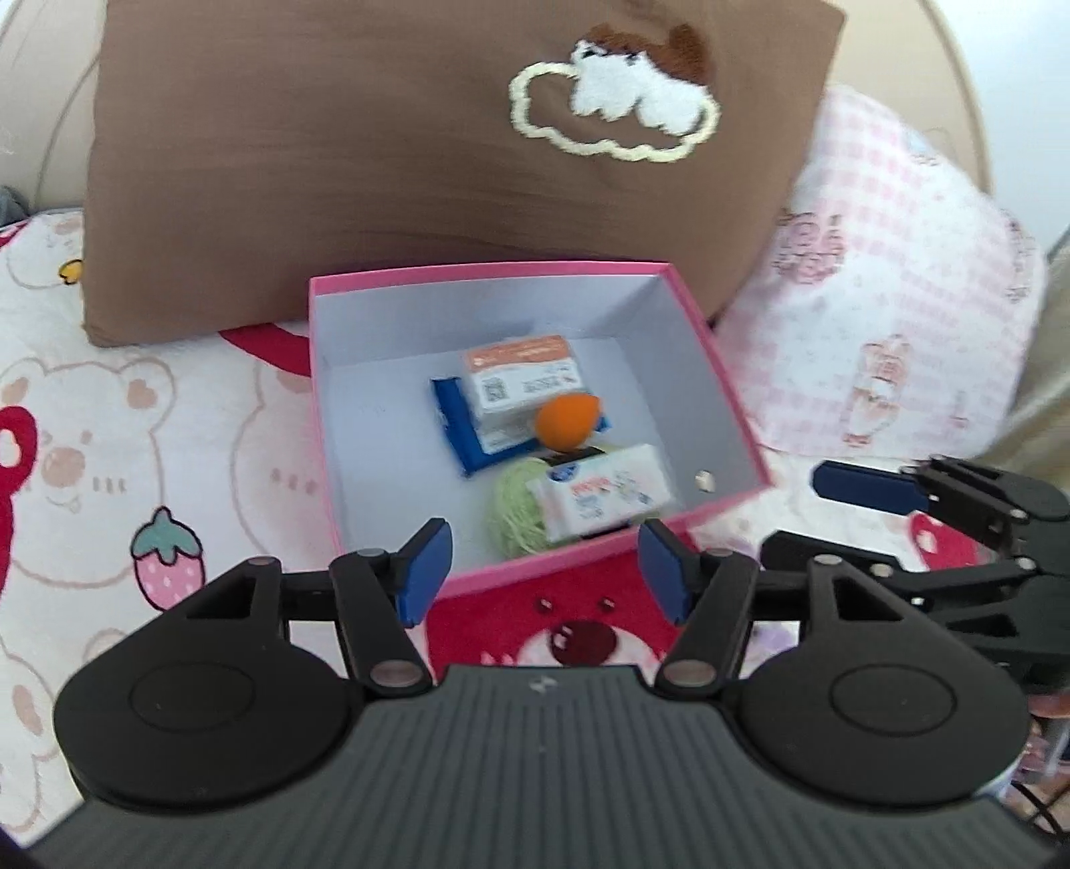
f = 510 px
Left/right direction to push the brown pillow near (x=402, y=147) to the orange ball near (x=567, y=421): right.
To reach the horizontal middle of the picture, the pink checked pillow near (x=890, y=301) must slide left.
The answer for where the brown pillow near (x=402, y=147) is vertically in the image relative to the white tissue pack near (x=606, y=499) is up.
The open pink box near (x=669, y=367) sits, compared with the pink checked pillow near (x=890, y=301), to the left in the photo.
